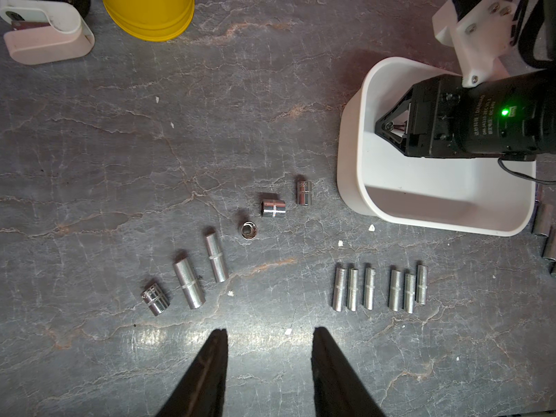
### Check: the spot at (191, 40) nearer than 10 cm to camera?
No.

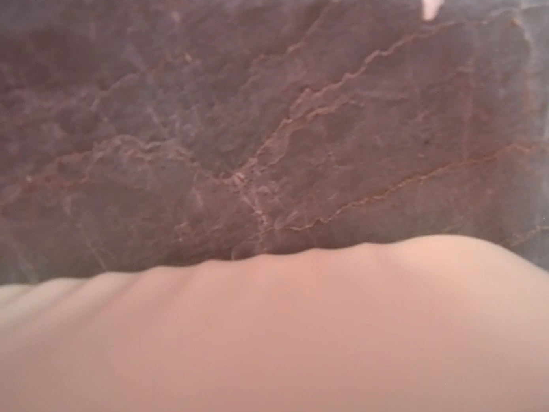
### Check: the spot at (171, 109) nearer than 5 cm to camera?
No.

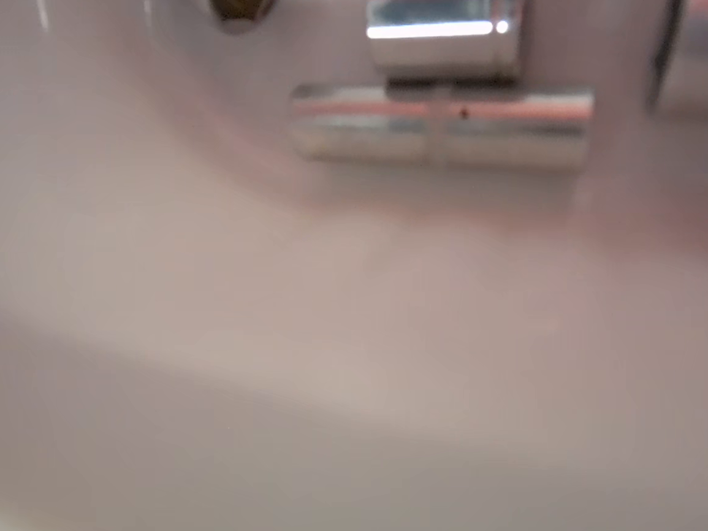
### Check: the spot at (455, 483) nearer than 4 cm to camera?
No.

